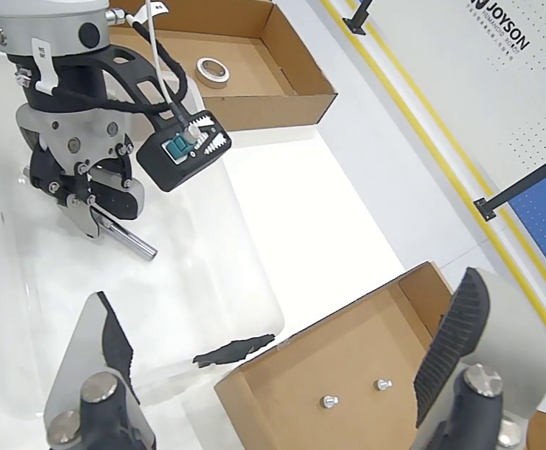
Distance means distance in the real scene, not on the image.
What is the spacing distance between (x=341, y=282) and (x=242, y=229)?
0.198 meters

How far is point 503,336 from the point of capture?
76 mm

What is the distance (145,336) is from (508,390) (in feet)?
1.046

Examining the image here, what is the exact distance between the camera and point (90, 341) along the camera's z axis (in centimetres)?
9.3

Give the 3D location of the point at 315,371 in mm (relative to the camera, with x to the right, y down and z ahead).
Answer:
(44, 168, 373)

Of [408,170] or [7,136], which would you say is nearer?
[7,136]

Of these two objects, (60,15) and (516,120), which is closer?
(60,15)

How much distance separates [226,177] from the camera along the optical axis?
34.5 cm

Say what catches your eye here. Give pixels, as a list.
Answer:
- clear plastic tray (184,300)

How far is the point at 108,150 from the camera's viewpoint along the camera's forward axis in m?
0.305

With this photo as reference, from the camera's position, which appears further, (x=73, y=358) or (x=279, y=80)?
(x=279, y=80)

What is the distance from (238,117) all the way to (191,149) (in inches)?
10.68

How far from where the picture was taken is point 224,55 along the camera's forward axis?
0.600 metres

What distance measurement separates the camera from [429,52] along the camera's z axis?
192.7cm

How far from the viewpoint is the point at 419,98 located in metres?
2.044

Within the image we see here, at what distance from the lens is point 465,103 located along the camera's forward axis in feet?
6.045

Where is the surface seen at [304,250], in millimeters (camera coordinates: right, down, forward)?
(38, 41, 463)

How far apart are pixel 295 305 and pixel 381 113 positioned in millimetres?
1755
